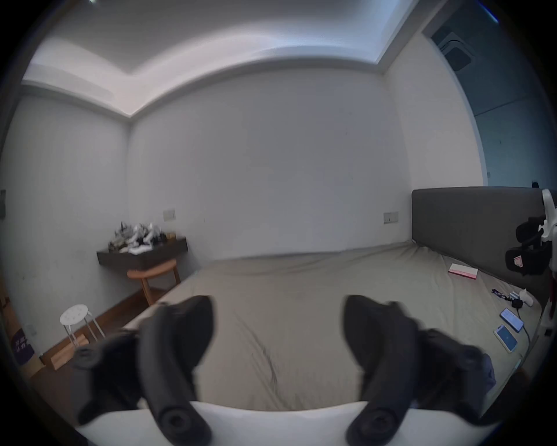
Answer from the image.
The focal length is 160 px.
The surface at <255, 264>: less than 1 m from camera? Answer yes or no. no
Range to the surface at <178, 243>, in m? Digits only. 1.39
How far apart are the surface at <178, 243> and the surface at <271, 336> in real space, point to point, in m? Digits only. 1.29
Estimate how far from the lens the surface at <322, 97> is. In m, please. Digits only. 1.22
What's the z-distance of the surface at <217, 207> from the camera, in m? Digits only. 1.43
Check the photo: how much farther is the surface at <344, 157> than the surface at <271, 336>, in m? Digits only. 0.77
